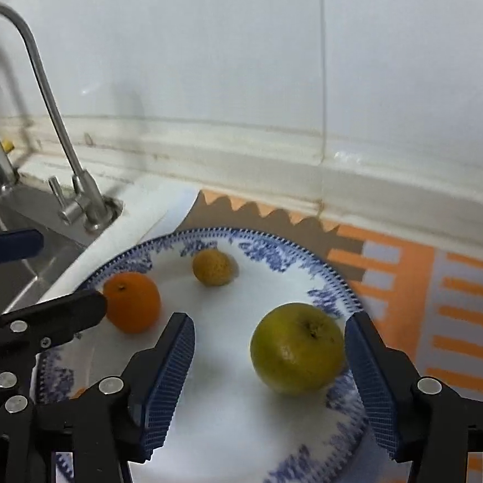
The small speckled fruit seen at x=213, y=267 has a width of 3.1cm.
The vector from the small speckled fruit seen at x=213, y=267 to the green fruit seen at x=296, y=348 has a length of 9.5cm.
